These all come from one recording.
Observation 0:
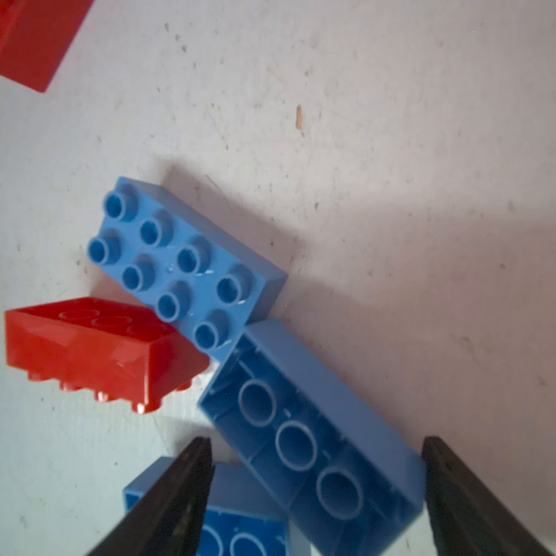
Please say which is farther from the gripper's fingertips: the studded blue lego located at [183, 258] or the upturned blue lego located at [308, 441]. the studded blue lego
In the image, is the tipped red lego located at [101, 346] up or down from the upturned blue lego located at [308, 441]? up
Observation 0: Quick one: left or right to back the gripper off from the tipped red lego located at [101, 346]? right
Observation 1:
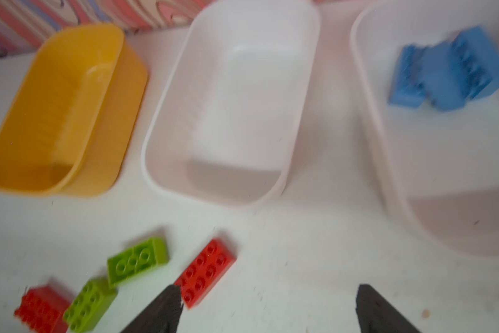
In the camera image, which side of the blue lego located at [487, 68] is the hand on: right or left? left
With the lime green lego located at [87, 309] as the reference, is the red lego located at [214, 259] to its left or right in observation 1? right
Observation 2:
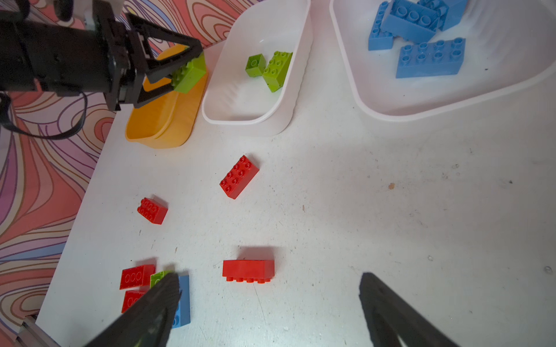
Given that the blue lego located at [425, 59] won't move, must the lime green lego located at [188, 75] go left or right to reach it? right
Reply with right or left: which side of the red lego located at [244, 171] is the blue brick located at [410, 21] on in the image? right
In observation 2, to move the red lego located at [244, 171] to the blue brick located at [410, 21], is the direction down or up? up
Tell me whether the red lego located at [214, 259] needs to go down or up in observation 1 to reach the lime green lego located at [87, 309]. down
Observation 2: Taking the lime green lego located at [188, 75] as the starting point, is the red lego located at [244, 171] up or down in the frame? down
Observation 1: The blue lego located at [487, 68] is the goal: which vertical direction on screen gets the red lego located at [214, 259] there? up
